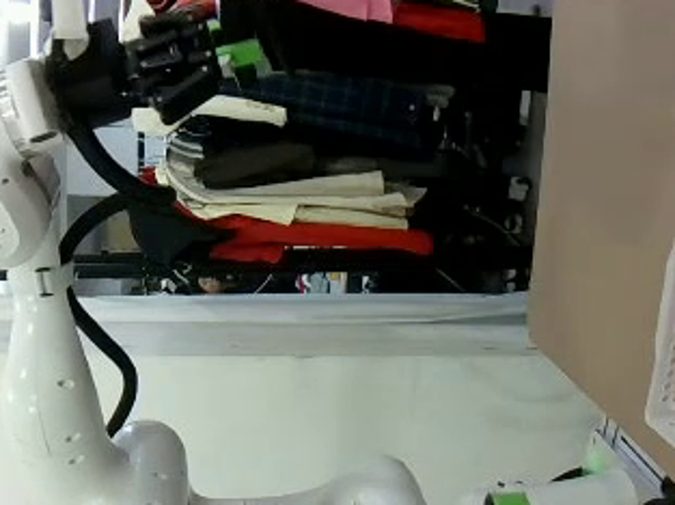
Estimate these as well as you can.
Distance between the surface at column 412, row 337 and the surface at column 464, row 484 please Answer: 0.45 m
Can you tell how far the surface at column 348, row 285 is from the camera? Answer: 2.65 m
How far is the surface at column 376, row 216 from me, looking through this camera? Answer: 2.16 m
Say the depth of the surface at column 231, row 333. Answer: 2.10 m
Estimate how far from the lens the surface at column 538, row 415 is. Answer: 2.17 m
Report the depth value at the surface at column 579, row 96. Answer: 0.92 m
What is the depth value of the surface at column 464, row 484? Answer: 2.15 m
